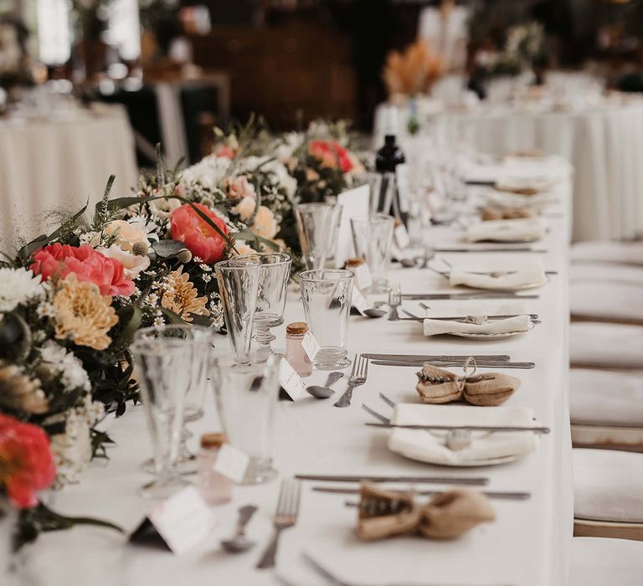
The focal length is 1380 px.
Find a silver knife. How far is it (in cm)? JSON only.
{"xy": [423, 493], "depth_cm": 139.2}
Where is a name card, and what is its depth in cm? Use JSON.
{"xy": [177, 522], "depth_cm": 131.6}
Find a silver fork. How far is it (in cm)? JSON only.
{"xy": [282, 518], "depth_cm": 134.8}
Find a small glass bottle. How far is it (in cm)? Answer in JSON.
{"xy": [208, 472], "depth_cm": 140.2}
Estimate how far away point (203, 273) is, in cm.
188.7
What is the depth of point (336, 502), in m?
1.388
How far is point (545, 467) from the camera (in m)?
1.451
